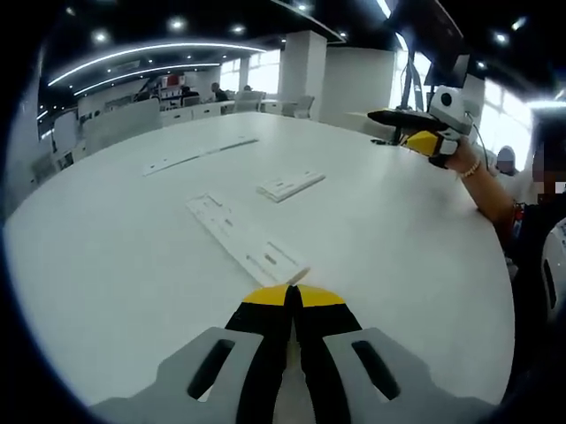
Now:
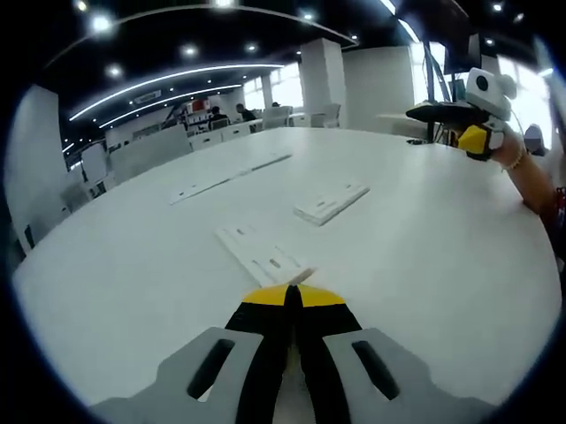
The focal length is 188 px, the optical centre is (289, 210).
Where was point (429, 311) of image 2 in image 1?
[371, 280]
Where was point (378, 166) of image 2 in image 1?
[339, 159]
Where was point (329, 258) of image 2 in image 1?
[286, 229]
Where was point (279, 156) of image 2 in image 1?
[246, 140]
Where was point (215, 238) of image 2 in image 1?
[185, 207]
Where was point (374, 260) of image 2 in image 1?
[324, 234]
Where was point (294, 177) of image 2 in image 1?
[259, 160]
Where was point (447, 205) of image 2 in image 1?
[398, 200]
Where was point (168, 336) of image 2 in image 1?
[143, 294]
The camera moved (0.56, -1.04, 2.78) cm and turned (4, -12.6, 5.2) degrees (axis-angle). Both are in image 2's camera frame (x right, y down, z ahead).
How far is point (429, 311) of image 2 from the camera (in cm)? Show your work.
Match in image 1: (371, 280)
Lens distortion: too large to triangulate
Estimated depth ≈ 8.9 cm
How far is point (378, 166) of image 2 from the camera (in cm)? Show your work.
Match in image 1: (339, 159)
Lens distortion: too large to triangulate
Estimated depth ≈ 34.1 cm
